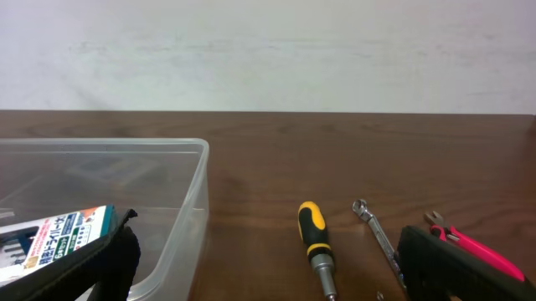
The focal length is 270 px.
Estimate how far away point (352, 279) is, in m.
0.263
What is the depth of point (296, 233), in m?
0.314
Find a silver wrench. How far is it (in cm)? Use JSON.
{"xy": [360, 208], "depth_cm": 33.9}
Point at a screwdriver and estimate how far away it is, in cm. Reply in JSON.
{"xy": [311, 222], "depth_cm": 28.8}
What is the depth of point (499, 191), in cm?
37.3
